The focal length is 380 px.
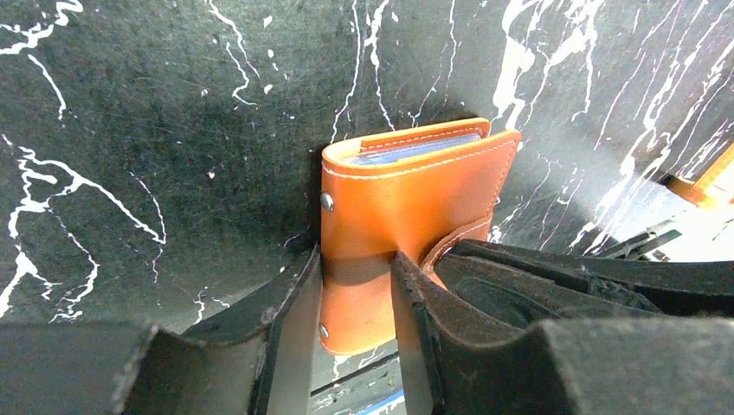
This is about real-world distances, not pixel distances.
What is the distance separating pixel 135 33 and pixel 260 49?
0.027 meters

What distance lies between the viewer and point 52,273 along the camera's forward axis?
10.1cm

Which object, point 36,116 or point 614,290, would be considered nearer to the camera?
point 36,116

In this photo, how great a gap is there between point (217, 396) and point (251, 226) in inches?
3.10

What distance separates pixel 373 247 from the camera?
0.443 ft

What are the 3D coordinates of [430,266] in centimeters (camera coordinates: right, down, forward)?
(2.9, 2.3, 15.6)

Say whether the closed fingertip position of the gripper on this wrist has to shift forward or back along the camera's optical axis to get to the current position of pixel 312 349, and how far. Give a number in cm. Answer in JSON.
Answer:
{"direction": "back", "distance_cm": 2.8}

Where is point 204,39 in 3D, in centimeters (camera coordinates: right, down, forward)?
(-3.6, -4.0, 8.6)

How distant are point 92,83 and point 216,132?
0.095 feet

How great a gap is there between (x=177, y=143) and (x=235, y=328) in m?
0.053

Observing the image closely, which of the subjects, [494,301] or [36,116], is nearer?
[36,116]

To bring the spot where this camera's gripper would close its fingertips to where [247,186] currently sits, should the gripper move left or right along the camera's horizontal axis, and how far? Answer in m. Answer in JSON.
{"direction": "left", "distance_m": 0.032}

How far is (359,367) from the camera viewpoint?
0.768ft

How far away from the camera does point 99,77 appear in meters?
0.080

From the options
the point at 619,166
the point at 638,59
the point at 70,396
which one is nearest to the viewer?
the point at 70,396

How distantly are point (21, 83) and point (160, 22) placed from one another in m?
0.030

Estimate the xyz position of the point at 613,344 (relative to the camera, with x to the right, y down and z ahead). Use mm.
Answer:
(22, 12, 33)

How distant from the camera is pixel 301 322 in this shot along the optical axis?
0.098 m

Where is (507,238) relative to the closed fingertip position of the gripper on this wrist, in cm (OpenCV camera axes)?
(9.1, -0.1, 7.6)

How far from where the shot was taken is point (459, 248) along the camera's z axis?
156 mm

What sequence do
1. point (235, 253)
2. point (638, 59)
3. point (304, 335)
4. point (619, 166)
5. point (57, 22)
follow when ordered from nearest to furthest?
point (57, 22) → point (304, 335) → point (235, 253) → point (638, 59) → point (619, 166)

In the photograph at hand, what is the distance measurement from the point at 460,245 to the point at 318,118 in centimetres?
8.1

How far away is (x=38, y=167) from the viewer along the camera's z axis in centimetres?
8.5

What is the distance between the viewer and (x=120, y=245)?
0.106 metres

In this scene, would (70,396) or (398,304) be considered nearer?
(70,396)

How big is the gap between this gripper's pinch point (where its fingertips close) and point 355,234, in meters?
0.023

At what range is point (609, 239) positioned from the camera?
1.085 ft
